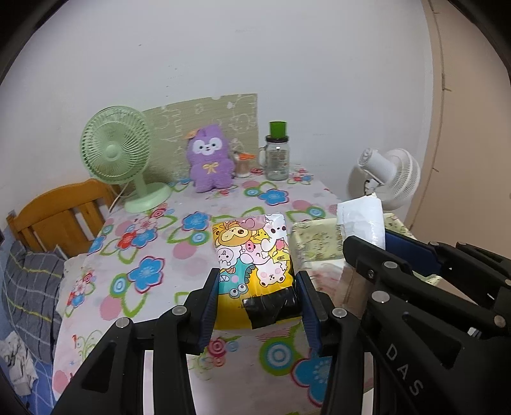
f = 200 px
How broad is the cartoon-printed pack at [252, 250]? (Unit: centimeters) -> About 4.1 centimeters
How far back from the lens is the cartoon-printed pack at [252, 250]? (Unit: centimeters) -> About 11.7 centimeters
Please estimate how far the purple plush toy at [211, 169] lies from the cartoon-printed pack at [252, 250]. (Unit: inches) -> About 19.3 inches
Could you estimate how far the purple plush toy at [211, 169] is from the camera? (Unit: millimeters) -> About 555 millimeters
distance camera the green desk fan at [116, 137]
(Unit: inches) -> About 13.5 inches
